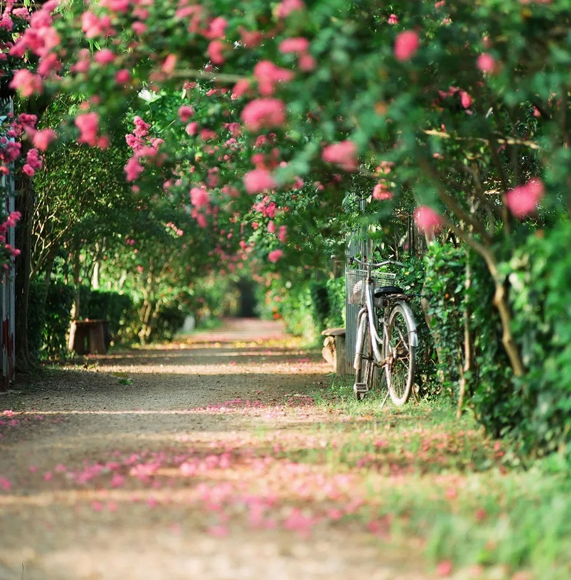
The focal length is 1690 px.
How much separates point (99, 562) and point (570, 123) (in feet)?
16.7

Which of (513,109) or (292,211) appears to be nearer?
(513,109)

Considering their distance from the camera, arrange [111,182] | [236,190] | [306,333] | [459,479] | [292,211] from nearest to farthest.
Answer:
1. [459,479]
2. [236,190]
3. [292,211]
4. [111,182]
5. [306,333]

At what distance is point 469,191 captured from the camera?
43.7 feet

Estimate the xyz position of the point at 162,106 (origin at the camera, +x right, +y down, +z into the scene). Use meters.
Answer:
(-1.70, -2.53, 23.19)

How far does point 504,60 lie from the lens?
9.62 meters

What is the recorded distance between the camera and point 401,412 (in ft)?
49.0

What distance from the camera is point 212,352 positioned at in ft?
128

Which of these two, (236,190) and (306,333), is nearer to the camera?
(236,190)

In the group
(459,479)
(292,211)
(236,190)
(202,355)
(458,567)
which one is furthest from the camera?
(202,355)

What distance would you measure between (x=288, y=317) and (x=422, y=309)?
3865cm

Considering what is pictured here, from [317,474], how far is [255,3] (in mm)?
2753

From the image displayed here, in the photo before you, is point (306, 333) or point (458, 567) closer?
point (458, 567)

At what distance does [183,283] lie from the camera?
49406mm

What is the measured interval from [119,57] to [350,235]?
34.2 ft

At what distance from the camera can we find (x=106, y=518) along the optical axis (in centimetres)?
807

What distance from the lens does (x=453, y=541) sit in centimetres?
698

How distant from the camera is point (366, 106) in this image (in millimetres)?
8477

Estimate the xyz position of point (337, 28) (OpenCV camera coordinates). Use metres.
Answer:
(0.28, -1.41, 9.11)

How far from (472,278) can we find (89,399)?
8.22 m

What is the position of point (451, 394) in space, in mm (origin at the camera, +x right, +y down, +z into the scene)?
(1429, 900, 14492)

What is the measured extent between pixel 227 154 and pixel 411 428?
2.53m

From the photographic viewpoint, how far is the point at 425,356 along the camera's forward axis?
16531 millimetres
